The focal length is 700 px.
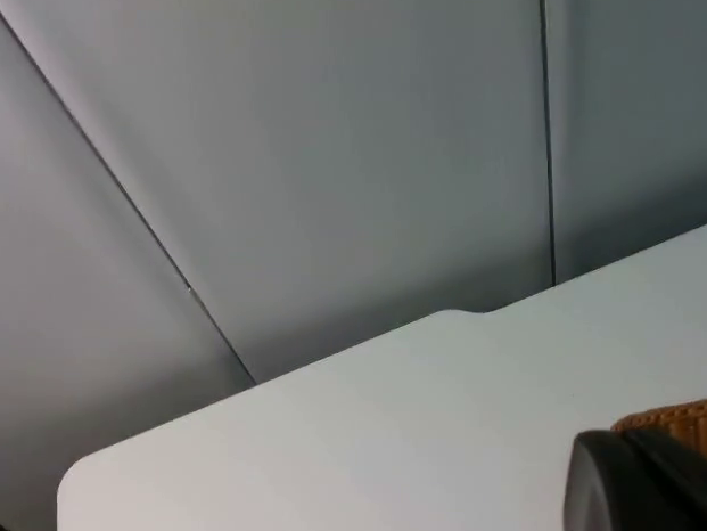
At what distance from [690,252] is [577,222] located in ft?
0.407

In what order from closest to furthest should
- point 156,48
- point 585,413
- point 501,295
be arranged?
point 156,48 < point 585,413 < point 501,295

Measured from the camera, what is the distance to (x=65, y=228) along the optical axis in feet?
2.079

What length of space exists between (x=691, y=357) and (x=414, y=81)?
38.7 centimetres

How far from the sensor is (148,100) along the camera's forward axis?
0.569 meters

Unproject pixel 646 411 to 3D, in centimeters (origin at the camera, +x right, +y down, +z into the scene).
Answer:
(26.8, 13.4, 64.2)

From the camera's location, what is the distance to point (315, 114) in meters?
0.618

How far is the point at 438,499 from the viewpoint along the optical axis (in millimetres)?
666

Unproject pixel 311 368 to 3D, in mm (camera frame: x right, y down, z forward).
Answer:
(-49, 120, 811)

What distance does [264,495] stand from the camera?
718mm

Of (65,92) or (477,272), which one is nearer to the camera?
(65,92)

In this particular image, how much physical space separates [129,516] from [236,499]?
121mm

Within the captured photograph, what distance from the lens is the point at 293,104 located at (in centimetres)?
60.4

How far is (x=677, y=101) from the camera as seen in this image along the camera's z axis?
72.9cm

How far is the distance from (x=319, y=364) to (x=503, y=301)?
0.822 ft

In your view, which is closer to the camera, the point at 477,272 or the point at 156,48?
the point at 156,48

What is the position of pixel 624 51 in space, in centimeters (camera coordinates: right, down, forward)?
(25.3, -19.9, 66.0)

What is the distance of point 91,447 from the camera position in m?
0.877

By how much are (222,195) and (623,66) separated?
0.400 metres

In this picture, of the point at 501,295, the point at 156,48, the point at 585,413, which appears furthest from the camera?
the point at 501,295

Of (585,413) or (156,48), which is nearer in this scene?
(156,48)

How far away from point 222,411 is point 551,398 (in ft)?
1.199

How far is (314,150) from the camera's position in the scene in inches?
25.40
